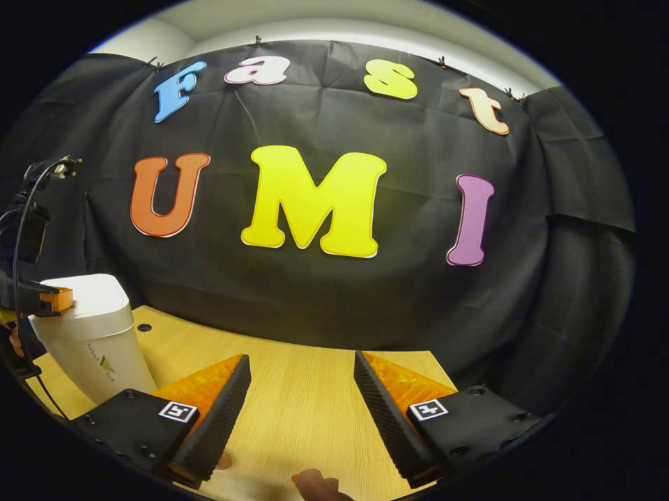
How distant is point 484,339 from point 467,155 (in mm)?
709

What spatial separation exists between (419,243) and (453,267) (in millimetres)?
140

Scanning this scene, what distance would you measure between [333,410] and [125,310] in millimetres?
454

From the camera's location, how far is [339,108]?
0.56 m

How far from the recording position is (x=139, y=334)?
422 millimetres

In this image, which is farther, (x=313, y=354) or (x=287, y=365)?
(x=313, y=354)

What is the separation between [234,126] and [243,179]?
0.722 ft

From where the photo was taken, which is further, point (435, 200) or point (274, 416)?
point (435, 200)

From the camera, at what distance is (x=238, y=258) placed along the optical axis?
0.55m

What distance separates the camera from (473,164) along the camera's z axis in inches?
22.20

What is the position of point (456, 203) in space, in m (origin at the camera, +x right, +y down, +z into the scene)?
(0.351, -0.152, 0.559)

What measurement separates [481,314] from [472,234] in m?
0.30

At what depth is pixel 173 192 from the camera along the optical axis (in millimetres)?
518

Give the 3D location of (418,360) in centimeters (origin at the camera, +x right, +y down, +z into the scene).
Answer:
(27.7, 38.4, 58.8)

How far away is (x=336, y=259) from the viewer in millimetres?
559

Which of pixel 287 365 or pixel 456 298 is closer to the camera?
pixel 287 365

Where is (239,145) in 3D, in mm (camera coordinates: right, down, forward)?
(-260, -349, 534)

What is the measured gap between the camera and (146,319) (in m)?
0.51

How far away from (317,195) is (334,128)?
0.803ft

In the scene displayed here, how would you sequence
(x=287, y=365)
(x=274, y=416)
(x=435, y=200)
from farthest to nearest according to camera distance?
(x=435, y=200) → (x=287, y=365) → (x=274, y=416)

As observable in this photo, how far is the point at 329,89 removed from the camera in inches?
21.90

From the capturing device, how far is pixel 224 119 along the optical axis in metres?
0.53

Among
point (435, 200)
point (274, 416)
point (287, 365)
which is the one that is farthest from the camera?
point (435, 200)
